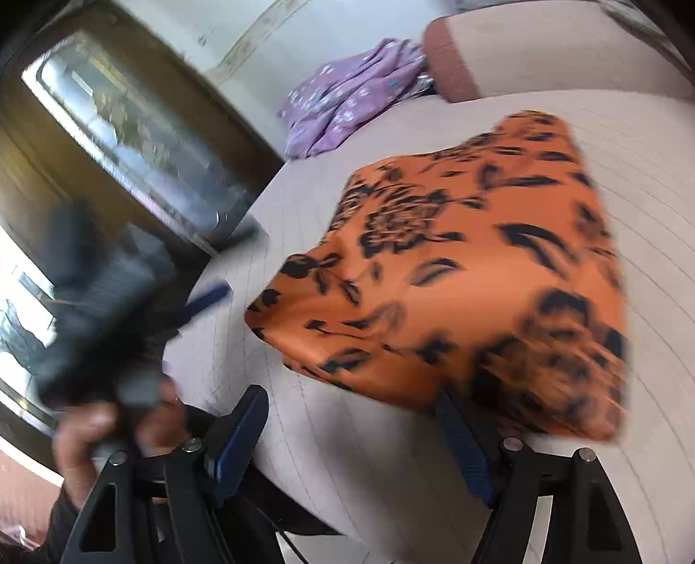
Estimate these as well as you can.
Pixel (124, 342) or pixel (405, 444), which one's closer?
pixel (124, 342)
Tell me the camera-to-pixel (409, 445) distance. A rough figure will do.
153 millimeters
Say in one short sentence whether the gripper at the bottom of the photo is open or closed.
The gripper is open.
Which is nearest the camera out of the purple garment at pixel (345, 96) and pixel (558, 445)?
pixel (558, 445)
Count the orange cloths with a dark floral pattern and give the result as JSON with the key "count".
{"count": 1}
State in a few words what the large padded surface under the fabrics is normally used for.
Sleeping or resting
